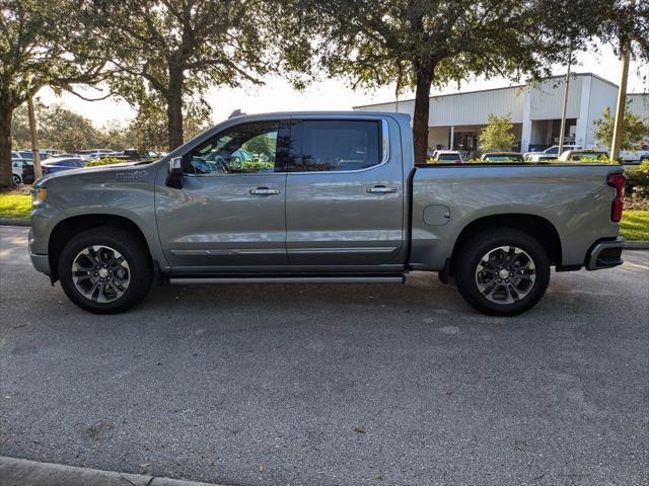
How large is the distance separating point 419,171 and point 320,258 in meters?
1.29

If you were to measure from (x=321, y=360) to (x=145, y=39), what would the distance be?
37.5 feet

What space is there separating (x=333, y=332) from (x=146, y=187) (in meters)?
2.32

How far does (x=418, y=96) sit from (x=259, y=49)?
4.44 meters

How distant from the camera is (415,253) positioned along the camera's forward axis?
5078 millimetres

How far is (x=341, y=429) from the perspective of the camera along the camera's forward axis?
3098mm

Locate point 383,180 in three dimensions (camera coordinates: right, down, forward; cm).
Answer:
(57, -60, 492)

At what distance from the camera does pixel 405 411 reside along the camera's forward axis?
3311 millimetres

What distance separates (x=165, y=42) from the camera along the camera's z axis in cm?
1331

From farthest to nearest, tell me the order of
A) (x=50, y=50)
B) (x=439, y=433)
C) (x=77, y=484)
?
(x=50, y=50) > (x=439, y=433) > (x=77, y=484)

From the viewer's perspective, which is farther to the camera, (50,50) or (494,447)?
(50,50)

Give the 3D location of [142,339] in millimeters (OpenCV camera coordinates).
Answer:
(-1635, 870, 4566)

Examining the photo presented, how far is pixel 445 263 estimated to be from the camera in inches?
200

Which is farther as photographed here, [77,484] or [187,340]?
[187,340]

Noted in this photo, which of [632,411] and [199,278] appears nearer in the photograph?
[632,411]

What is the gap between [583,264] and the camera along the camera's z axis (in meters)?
5.11

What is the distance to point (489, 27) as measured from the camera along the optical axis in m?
11.0

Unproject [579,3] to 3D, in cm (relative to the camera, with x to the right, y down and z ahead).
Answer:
(474, -446, 945)

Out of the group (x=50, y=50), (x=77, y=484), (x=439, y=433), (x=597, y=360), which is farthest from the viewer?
(x=50, y=50)

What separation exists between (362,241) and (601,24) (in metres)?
8.50

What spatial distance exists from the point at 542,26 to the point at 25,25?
39.5 feet

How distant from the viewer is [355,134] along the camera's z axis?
5074 mm

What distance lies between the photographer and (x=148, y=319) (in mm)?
5102
